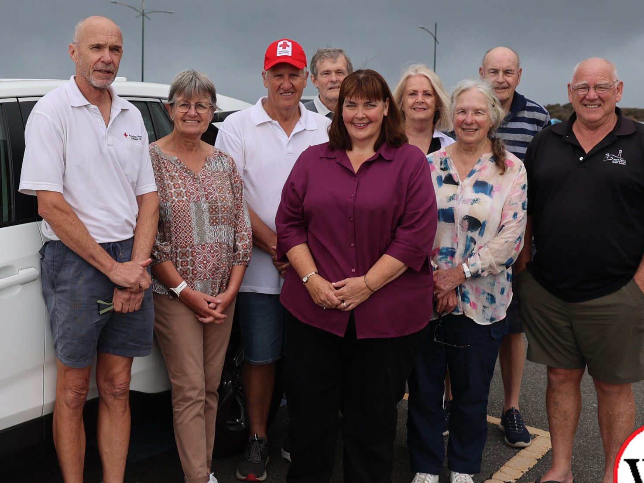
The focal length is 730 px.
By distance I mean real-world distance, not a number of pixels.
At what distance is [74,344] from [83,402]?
0.96 ft

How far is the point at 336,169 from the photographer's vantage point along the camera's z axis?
3179 mm

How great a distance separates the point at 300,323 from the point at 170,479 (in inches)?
44.9

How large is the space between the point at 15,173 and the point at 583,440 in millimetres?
3281

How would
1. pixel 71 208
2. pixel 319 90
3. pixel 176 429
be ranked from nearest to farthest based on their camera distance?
pixel 71 208 < pixel 176 429 < pixel 319 90

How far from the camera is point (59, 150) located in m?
2.73

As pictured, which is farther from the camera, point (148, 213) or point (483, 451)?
point (483, 451)

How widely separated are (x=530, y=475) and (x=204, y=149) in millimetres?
2324

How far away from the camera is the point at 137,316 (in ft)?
9.74

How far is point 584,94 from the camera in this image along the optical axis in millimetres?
3276

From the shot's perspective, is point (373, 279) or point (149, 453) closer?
point (373, 279)

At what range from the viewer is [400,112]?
337 cm

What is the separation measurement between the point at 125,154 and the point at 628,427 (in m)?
2.57

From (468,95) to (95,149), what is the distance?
5.59 ft

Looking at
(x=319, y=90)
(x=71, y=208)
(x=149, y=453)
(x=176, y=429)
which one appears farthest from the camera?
(x=319, y=90)

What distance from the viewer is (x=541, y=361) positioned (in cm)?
354

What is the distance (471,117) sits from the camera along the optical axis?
11.1ft

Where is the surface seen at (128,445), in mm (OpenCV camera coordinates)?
(-904, 954, 3365)

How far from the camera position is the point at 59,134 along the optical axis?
8.97 ft

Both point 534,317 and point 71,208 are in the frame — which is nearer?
point 71,208

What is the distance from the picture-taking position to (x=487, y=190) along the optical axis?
11.1 feet

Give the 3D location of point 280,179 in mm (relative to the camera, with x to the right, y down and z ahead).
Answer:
(-208, -309, 3675)

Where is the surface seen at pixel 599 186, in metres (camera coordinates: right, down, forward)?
(1.21, -0.24, 3.24)
